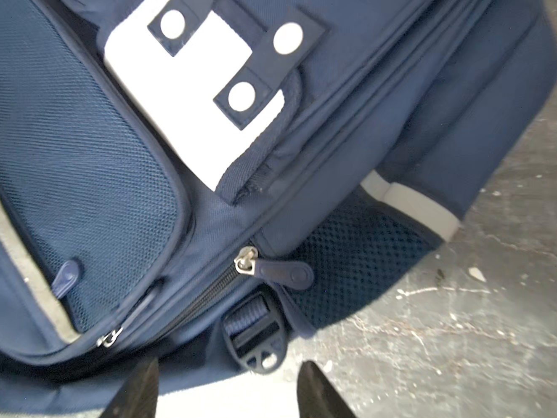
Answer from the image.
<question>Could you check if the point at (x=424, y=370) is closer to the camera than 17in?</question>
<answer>Yep.</answer>
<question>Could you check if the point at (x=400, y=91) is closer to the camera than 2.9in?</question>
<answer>Nope.</answer>
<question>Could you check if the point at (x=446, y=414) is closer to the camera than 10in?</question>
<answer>Yep.</answer>
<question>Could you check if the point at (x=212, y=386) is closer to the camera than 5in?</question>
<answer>Nope.</answer>
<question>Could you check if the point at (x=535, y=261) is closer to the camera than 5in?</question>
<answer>Nope.</answer>
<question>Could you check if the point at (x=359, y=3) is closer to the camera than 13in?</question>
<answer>Yep.</answer>
